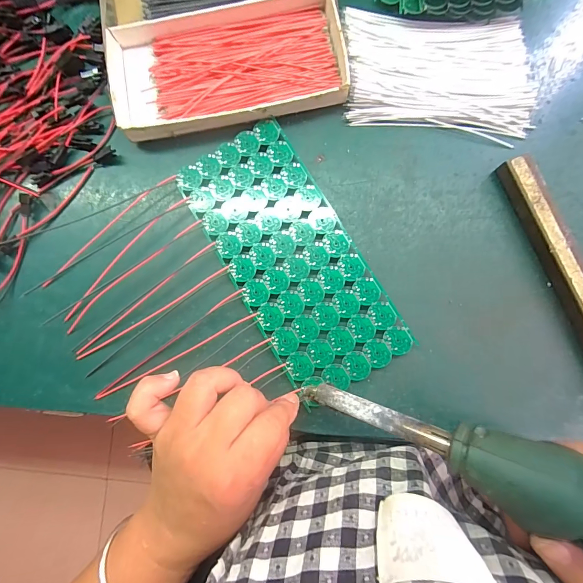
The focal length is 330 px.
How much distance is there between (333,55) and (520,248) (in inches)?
8.63

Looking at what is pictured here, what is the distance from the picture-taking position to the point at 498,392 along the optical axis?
0.256 meters

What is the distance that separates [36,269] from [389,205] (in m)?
0.298

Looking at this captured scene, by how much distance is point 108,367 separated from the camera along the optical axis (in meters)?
0.268

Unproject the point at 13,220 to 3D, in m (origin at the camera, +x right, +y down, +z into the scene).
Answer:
(-0.236, -0.060, 0.282)

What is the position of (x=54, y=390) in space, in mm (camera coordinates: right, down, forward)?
(-191, 80, 268)

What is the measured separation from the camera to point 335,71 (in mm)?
274

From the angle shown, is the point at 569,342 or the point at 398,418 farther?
the point at 569,342

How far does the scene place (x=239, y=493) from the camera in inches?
7.32

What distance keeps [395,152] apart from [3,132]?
33.3 cm

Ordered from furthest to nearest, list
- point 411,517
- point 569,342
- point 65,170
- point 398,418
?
point 65,170
point 569,342
point 398,418
point 411,517

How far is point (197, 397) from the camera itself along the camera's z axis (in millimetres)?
201

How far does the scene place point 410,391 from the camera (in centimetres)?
25.7

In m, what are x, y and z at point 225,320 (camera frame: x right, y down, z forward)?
(-0.053, 0.023, 0.267)

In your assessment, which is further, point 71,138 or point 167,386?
point 71,138

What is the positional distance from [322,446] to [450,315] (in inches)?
5.92

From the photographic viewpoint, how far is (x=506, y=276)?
265mm

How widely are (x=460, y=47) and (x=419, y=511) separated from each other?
338 mm

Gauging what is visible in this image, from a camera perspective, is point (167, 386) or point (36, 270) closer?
point (167, 386)

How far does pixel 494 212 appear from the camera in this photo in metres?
0.269

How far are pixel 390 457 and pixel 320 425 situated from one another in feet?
0.202

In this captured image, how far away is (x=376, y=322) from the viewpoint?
256 millimetres

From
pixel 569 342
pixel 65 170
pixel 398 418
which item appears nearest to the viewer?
pixel 398 418
